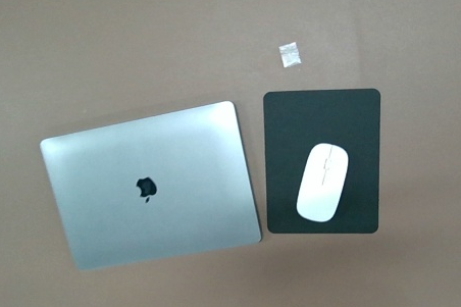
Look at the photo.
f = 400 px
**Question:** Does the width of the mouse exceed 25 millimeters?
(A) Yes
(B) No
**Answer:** (A) Yes

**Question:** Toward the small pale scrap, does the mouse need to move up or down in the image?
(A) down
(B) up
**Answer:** (B) up

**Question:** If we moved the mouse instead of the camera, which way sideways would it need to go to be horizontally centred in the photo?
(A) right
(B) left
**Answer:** (B) left

